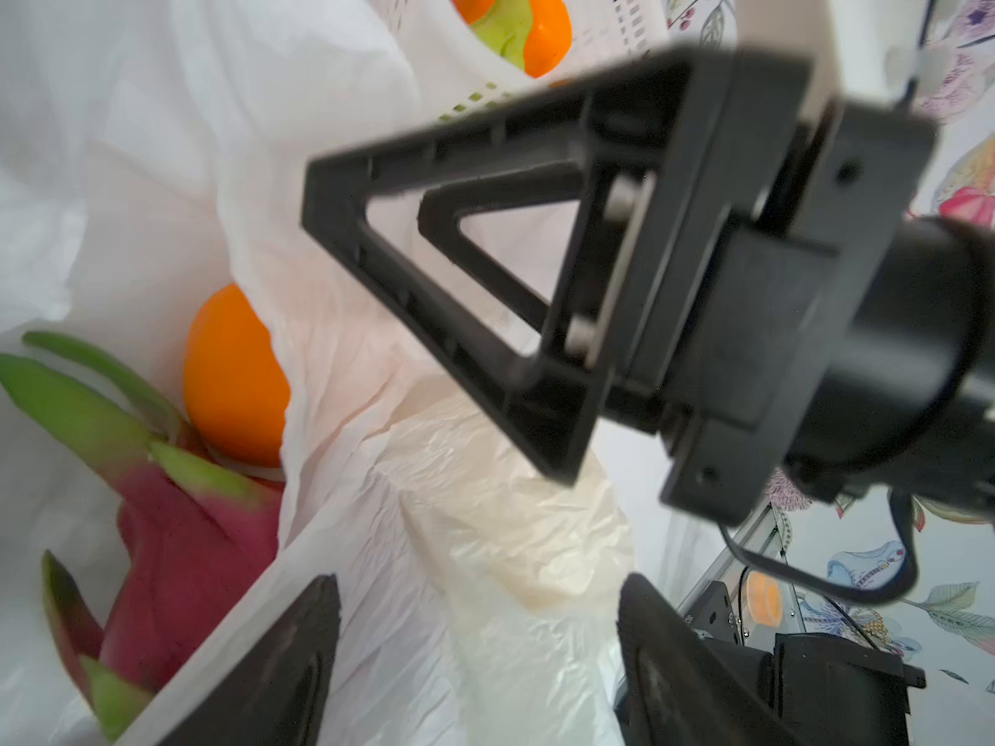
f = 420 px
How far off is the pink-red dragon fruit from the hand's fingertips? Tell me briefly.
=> Close to 98 mm.
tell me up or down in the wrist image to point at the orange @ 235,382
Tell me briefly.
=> Nudge it up.
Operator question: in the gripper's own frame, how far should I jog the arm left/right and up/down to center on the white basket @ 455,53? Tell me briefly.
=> It's 8 mm to the left and 117 mm up.
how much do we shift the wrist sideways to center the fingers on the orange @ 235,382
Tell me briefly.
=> About 81 mm to the left.
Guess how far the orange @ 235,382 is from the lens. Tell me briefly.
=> It's 141 mm away.
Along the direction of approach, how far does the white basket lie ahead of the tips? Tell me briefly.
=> 145 mm from the fingertips.
